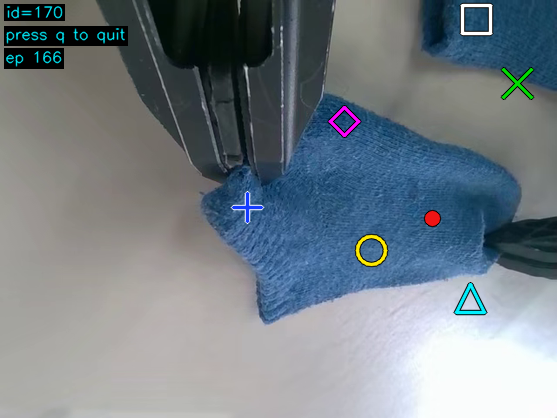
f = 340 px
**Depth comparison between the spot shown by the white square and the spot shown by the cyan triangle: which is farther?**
the spot shown by the cyan triangle

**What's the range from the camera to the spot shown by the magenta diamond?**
roughly 10.5 cm

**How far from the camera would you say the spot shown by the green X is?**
roughly 16.5 cm

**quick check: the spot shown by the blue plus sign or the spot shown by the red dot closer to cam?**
the spot shown by the blue plus sign

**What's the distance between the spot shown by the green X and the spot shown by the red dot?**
roughly 8.3 cm

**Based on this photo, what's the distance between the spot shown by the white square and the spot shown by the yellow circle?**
roughly 9.3 cm

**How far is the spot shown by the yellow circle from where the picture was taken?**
roughly 14.1 cm

